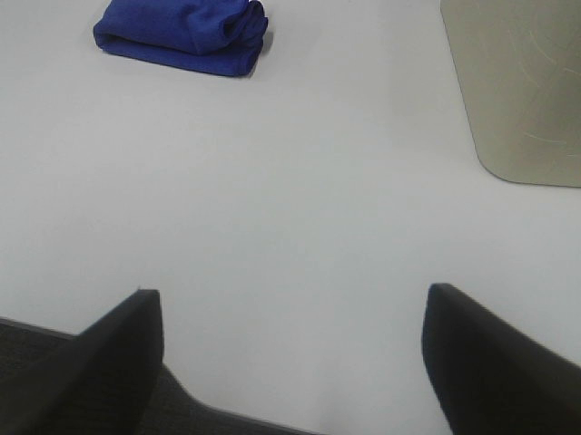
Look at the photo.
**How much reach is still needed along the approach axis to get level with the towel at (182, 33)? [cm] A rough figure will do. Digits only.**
41

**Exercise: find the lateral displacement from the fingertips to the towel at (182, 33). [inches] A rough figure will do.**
left: 4

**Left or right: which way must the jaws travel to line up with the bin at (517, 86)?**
right

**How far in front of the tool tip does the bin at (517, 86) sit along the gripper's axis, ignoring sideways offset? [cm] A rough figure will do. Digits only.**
25

